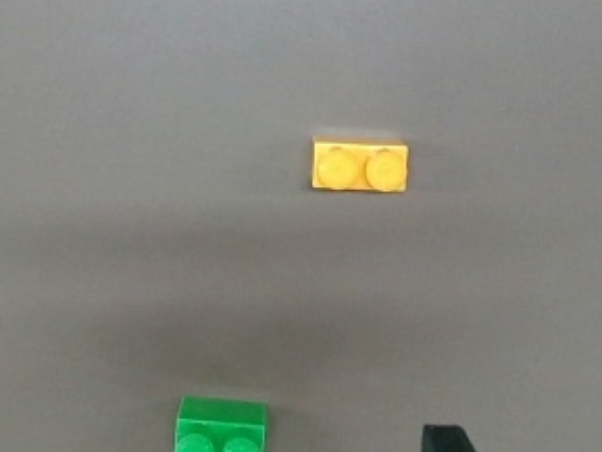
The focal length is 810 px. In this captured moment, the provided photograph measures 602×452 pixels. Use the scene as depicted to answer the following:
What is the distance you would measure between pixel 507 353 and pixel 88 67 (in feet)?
1.207

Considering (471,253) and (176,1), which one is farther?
(471,253)

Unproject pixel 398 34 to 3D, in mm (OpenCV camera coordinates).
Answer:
(68, -134, 561)

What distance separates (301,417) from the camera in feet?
2.039

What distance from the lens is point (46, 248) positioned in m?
0.583

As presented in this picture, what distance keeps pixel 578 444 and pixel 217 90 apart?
1.231 feet

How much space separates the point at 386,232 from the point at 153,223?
16.8 cm

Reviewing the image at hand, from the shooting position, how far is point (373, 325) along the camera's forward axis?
0.608m

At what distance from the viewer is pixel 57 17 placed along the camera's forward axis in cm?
54.5

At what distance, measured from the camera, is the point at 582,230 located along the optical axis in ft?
1.965

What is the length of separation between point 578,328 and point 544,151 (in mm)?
134

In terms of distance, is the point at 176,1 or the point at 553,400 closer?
the point at 176,1

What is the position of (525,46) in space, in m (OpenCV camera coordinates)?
(0.156, -0.126, 0.567)

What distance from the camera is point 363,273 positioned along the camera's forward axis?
0.598 meters

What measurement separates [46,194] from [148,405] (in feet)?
0.574

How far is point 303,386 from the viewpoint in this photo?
2.021 feet

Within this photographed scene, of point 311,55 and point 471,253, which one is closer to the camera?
point 311,55

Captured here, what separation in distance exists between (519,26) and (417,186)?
5.22 inches

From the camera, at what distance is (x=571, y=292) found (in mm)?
609

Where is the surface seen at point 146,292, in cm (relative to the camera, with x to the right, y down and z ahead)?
(-11.4, 4.8, 59.4)

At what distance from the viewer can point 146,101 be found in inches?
22.12
